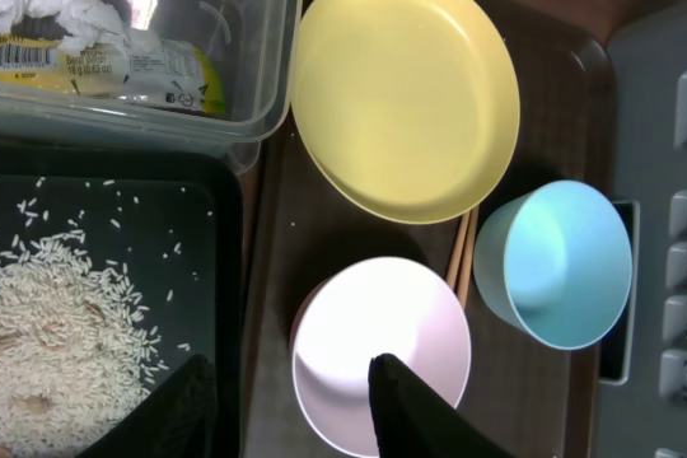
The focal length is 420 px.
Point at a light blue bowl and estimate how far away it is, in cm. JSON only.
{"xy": [554, 247], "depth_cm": 33.4}
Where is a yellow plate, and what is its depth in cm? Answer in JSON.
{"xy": [406, 108], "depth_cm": 30.8}
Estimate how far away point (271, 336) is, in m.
0.274
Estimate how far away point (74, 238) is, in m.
0.240
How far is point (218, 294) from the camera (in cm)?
26.3
